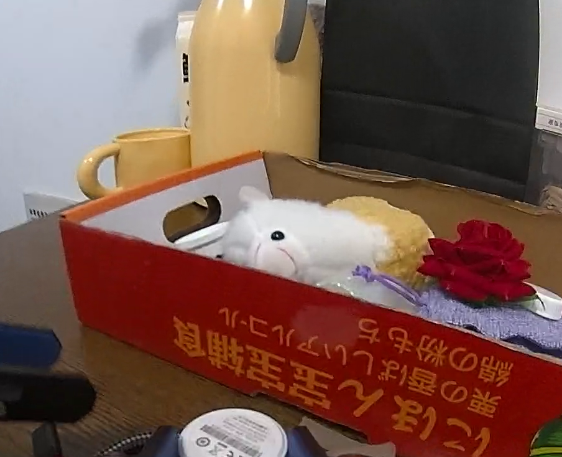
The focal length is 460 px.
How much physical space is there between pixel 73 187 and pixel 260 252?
0.987 metres

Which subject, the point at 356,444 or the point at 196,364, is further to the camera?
the point at 196,364

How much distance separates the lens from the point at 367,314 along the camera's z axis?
0.533ft

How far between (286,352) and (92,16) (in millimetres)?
958

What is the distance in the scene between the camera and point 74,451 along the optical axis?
0.556 ft

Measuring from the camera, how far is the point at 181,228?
34.8 centimetres

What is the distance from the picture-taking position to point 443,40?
18.15 inches

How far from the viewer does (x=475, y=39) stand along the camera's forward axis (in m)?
0.438

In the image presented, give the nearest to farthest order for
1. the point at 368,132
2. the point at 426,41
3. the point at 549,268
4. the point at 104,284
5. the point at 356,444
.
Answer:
the point at 356,444, the point at 104,284, the point at 549,268, the point at 426,41, the point at 368,132

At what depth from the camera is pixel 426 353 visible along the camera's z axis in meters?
0.155

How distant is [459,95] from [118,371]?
433 millimetres

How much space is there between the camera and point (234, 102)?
1.460 feet

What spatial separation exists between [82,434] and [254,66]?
1.177 feet

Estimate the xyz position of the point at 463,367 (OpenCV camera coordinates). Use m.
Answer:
(0.065, 0.046, 0.149)

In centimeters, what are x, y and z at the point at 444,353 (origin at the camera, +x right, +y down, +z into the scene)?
(5.8, 4.1, 15.1)

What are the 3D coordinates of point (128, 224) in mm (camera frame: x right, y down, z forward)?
(-98, -5, 290)

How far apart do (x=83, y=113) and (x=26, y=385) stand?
0.982 m

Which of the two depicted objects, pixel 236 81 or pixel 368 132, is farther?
pixel 368 132

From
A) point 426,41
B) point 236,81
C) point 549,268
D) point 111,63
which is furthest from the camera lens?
point 111,63

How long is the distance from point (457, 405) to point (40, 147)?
1.217 meters

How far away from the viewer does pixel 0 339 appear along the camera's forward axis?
5.69 inches

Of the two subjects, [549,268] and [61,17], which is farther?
[61,17]

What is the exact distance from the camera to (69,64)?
3.137ft
